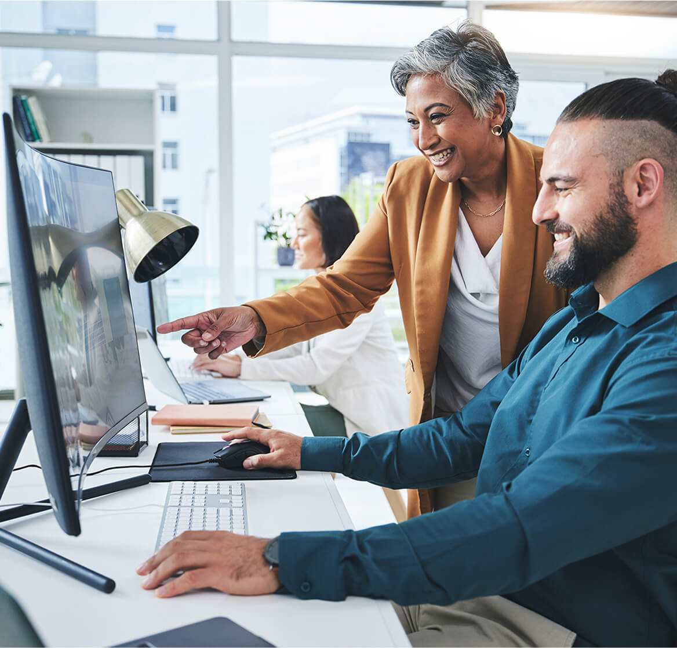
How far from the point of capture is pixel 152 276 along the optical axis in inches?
54.0

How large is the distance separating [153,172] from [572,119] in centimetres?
358

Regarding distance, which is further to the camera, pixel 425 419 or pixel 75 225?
pixel 425 419

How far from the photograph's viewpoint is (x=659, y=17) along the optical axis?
480cm

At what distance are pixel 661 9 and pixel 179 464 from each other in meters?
4.89

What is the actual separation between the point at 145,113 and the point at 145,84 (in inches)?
7.2

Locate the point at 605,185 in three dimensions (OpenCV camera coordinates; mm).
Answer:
(406, -210, 1054)

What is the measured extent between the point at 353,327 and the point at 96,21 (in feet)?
9.52

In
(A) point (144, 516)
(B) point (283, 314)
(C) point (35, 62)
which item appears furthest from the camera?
(C) point (35, 62)

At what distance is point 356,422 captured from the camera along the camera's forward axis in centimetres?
268

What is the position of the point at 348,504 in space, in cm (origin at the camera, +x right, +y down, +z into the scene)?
(4, 72, 277)

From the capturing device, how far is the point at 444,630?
3.29 ft

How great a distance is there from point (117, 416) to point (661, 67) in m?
4.98

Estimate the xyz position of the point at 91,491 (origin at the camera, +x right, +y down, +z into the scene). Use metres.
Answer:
(-0.42, 0.28, 1.17)

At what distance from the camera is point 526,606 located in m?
1.01

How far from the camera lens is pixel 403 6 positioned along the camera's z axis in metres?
4.60

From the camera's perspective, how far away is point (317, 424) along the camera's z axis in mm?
2660

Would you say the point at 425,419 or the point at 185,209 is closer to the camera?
the point at 425,419

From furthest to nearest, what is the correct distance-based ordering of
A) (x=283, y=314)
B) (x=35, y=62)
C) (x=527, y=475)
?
(x=35, y=62), (x=283, y=314), (x=527, y=475)

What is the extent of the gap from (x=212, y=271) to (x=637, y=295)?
12.4 feet

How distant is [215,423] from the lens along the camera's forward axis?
1653 mm

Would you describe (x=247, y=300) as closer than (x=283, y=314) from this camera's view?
No

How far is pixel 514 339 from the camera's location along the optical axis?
1.57m
